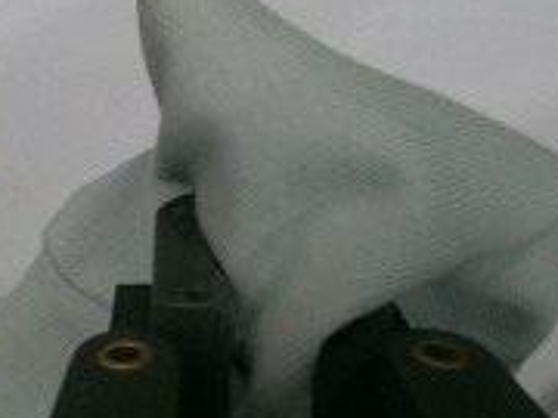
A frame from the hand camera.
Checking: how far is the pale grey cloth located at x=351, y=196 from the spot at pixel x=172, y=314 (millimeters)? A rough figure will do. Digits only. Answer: 27
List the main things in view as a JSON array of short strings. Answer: ["grey cloth", "black gripper fingers", "pale background surface"]
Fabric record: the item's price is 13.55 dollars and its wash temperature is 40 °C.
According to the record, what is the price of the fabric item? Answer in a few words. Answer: 13.55 dollars
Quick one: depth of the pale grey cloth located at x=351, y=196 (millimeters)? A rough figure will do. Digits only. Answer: 89
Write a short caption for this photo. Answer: Grey fabric held by a black gripper
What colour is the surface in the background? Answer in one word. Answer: White
